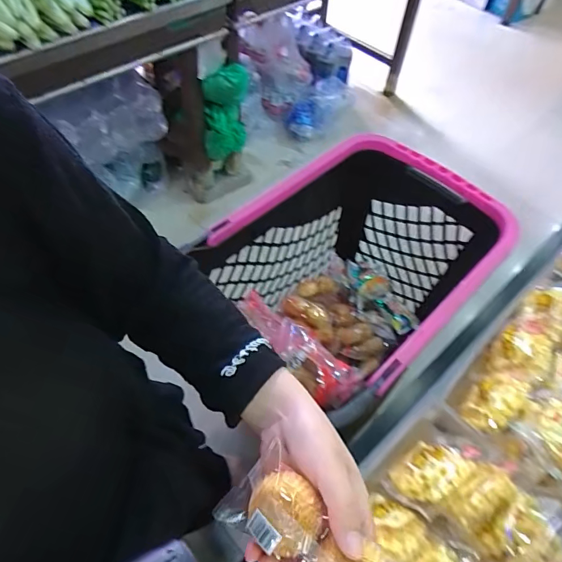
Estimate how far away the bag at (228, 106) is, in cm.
158.9
